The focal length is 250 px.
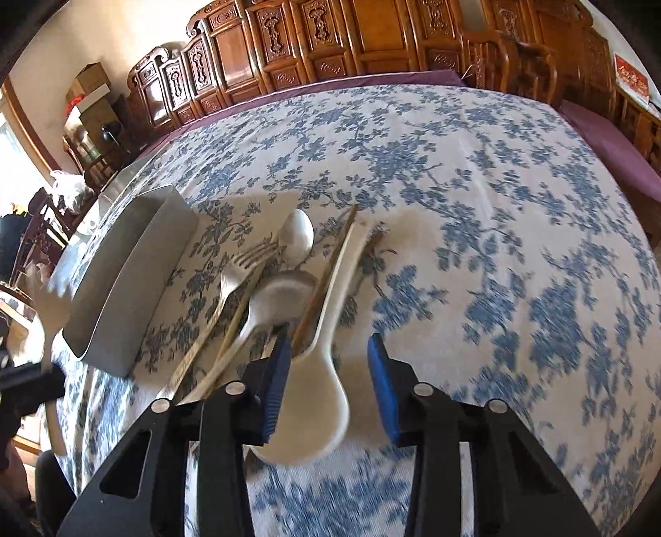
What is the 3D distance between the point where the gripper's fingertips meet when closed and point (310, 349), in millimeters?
17

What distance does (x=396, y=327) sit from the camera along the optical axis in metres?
0.15

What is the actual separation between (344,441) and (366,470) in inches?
0.84

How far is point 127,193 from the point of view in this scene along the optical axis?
45.5 cm

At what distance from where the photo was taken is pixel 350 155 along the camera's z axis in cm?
25.6

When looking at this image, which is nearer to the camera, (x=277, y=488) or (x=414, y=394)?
(x=414, y=394)

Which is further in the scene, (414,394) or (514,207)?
(514,207)

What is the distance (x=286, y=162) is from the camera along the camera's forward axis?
281 millimetres

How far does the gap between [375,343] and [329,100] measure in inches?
17.70

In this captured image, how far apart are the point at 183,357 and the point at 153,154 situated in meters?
0.74

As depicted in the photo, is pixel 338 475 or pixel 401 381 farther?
pixel 338 475

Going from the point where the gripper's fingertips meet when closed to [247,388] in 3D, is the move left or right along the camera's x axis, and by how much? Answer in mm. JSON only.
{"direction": "left", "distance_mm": 29}

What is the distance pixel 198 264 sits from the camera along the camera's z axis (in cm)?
22.4

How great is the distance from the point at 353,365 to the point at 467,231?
128 millimetres

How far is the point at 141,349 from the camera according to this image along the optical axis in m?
0.19

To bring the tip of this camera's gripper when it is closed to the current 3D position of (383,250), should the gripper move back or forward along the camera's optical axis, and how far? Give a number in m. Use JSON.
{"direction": "forward", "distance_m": 0.051}

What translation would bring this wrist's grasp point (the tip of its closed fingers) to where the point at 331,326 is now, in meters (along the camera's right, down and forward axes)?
(0.001, -0.010, 0.012)

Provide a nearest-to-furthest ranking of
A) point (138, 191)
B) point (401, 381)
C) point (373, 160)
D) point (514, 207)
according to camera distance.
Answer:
point (401, 381), point (514, 207), point (373, 160), point (138, 191)

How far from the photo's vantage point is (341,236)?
178 mm

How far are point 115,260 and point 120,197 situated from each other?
0.38 meters

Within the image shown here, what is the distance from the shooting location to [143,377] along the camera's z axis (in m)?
0.17

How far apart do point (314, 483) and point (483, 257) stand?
181mm

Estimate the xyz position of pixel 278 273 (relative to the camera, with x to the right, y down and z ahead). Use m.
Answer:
(-0.038, -0.004, 0.191)

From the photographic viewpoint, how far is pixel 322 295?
0.17 m

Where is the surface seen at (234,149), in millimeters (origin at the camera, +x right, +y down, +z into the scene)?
(-151, -207, 351)

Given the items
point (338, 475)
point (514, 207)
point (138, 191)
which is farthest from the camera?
point (138, 191)

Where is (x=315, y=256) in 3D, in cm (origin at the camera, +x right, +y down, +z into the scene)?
(-1.0, -1.7, 19.1)
